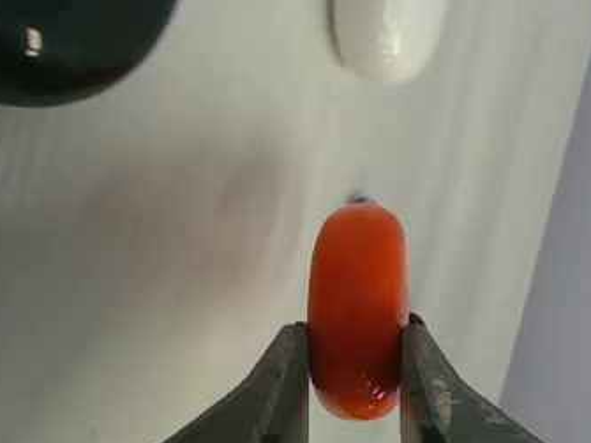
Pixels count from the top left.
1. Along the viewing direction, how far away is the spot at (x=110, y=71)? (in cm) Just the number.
9.9
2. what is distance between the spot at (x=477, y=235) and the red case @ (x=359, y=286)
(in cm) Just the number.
29.6
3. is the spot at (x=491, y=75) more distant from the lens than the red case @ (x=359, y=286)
Yes.
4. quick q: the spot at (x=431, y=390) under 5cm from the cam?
No.
